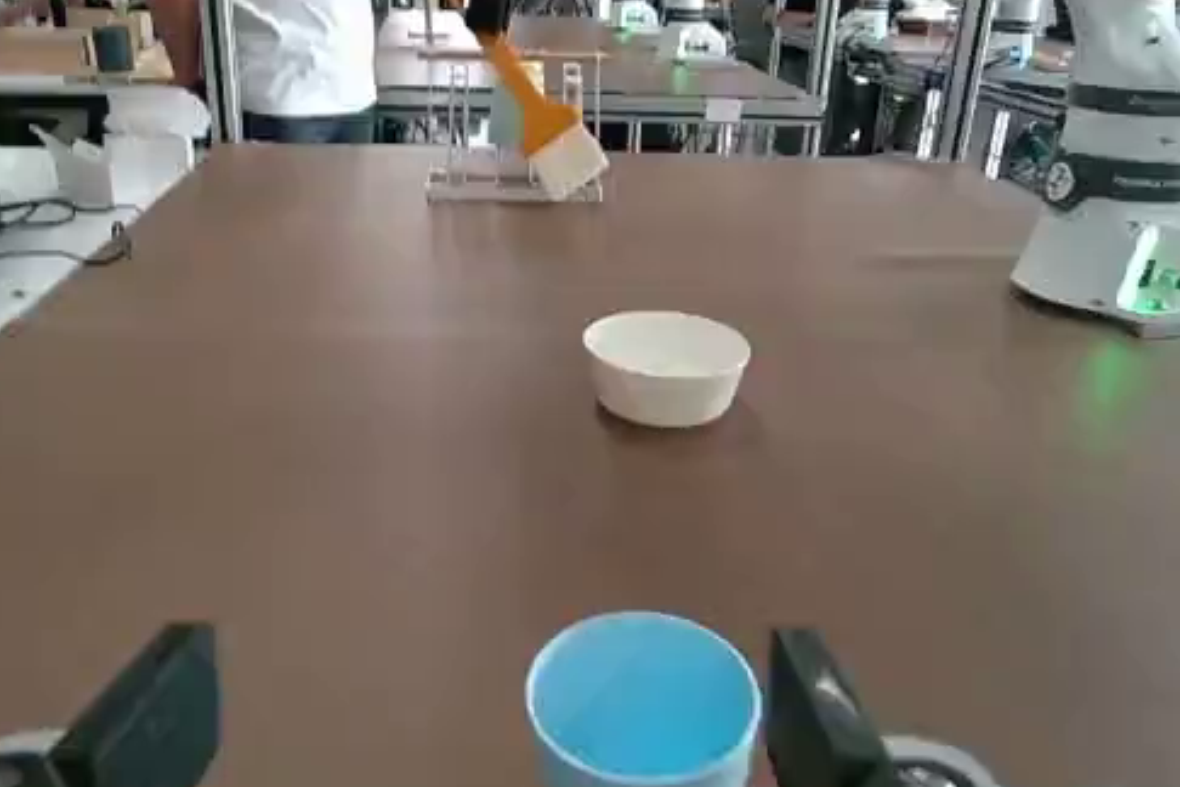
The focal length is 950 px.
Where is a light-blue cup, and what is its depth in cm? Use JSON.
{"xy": [644, 700], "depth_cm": 33.6}
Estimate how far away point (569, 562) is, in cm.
50.6
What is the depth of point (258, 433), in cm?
62.5
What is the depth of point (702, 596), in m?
0.483
